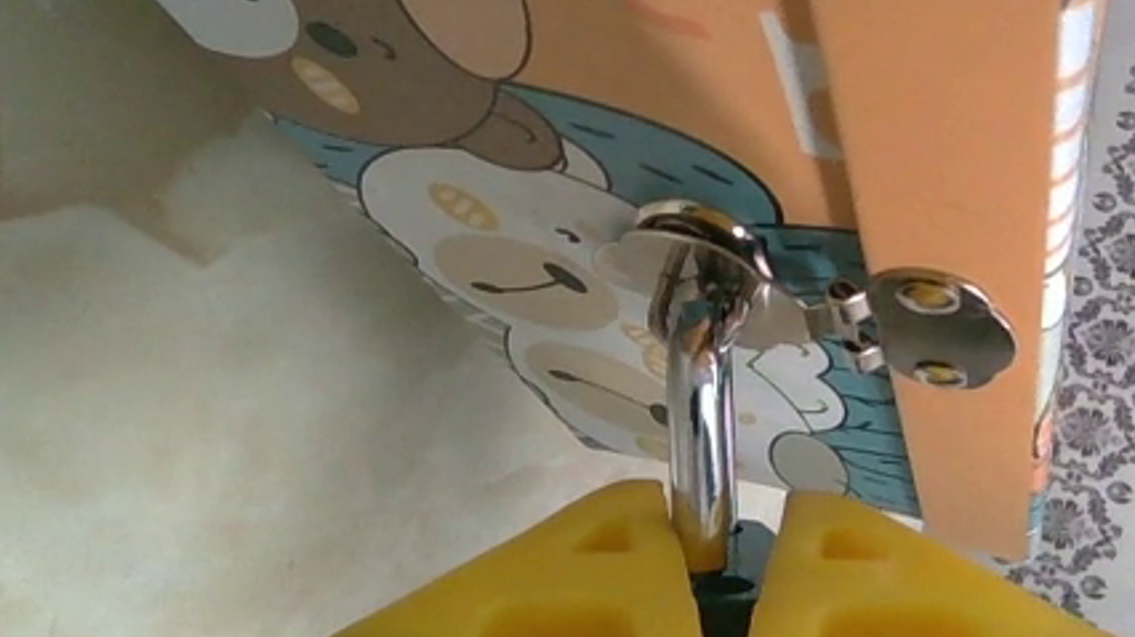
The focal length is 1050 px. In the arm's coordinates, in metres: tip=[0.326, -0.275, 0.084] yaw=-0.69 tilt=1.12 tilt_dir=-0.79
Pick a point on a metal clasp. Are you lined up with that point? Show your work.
Metal clasp: pixel (931, 329)
Where the gripper would land if lowered straight down: (182, 328)
Gap right in the picture ≈ 0.007 m
Gap up in the picture ≈ 0.026 m
Picture right, in the arm's axes = (cos(yaw), sin(yaw)) = (cos(-0.69), sin(-0.69)) = (0.771, -0.637)
Picture up, in the arm's axes = (-sin(yaw), cos(yaw)) = (0.637, 0.771)
Move = gap right * picture right + gap up * picture up = 0.007 * (0.771, -0.637) + 0.026 * (0.637, 0.771) = (0.022, 0.016) m
New position = tip + move = (0.326, -0.275) + (0.022, 0.016) = (0.348, -0.259) m
Length of the move = sqrt(0.022^2 + 0.016^2) = 0.027 m
Lined up (within 0.02 m)? 0.027 >= 0.02, so no
